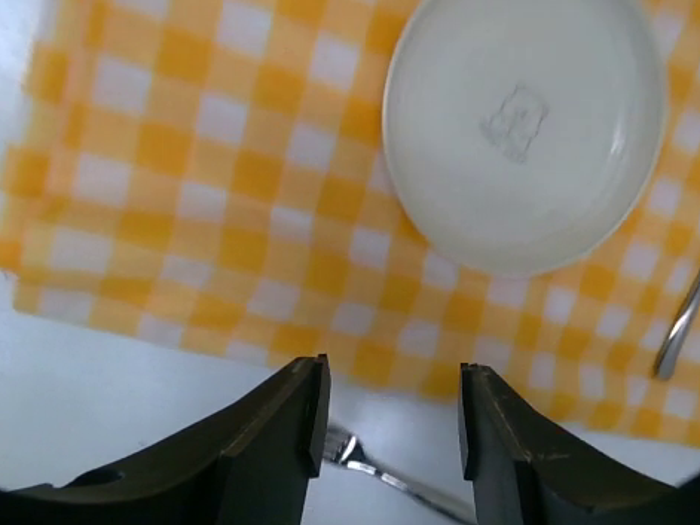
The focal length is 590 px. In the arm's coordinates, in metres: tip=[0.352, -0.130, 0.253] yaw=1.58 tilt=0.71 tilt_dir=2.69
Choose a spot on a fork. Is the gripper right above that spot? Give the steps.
Fork: at (342, 445)
Spot straight below the gripper: (276, 248)
Error right in the picture ≈ 0.042 m
Error up in the picture ≈ -0.146 m
Picture right, in the arm's axes = (cos(yaw), sin(yaw)) = (cos(1.58), sin(1.58)) = (-0.009, 1.000)
Picture up, in the arm's axes = (-sin(yaw), cos(yaw)) = (-1.000, -0.009)
Move = error right * picture right + error up * picture up = 0.042 * (-0.009, 1.000) + (-0.146) * (-1.000, -0.009) = (0.146, 0.043) m
Goal = tip + move = (0.352, -0.130) + (0.146, 0.043) = (0.498, -0.087) m
Distance to move = sqrt(0.146^2 + 0.043^2) = 0.152 m
Lined up (within 0.02 m)? 0.152 >= 0.02, so no
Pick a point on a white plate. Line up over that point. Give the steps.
White plate: at (526, 94)
Spot straight below the gripper: (276, 248)
Error right in the picture ≈ 0.166 m
Error up in the picture ≈ 0.092 m
Picture right, in the arm's axes = (cos(yaw), sin(yaw)) = (cos(1.58), sin(1.58)) = (-0.009, 1.000)
Picture up, in the arm's axes = (-sin(yaw), cos(yaw)) = (-1.000, -0.009)
Move = error right * picture right + error up * picture up = 0.166 * (-0.009, 1.000) + 0.092 * (-1.000, -0.009) = (-0.093, 0.165) m
Goal = tip + move = (0.352, -0.130) + (-0.093, 0.165) = (0.259, 0.035) m
Distance to move = sqrt((-0.093)^2 + 0.165^2) = 0.189 m
Lined up before moving (within 0.02 m)? 0.189 >= 0.02, so no
